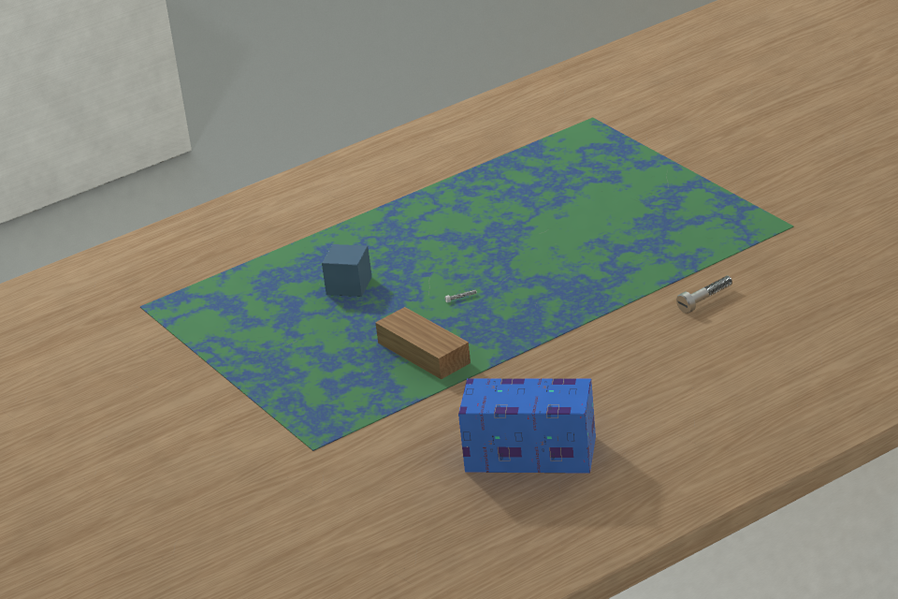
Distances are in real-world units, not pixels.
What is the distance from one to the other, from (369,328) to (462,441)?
11.94 inches

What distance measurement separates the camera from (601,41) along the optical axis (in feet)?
17.10

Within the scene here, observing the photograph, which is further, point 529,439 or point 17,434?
point 17,434

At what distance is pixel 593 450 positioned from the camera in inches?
92.05

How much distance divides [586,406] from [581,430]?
2.3 centimetres

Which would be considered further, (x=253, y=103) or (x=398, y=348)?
(x=253, y=103)

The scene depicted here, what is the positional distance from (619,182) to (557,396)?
55.8cm

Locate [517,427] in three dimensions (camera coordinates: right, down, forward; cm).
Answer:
(6.7, 12.5, 229.1)

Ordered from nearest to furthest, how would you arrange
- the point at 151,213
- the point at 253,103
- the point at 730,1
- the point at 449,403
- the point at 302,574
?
the point at 302,574 < the point at 449,403 < the point at 730,1 < the point at 151,213 < the point at 253,103

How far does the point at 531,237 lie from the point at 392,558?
59.9 centimetres

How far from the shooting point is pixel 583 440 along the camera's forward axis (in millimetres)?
2288

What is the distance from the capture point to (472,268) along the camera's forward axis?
2662mm

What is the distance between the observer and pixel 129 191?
4823mm

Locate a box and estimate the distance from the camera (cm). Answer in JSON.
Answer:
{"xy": [528, 425], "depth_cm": 228.8}

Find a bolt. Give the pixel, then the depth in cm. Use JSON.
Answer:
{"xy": [691, 299], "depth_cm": 252.8}

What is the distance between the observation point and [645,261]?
2638 mm

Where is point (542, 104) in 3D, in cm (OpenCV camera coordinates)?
(11.9, -25.0, 299.5)

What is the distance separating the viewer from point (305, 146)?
4.92m

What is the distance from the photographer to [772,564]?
3.59 metres
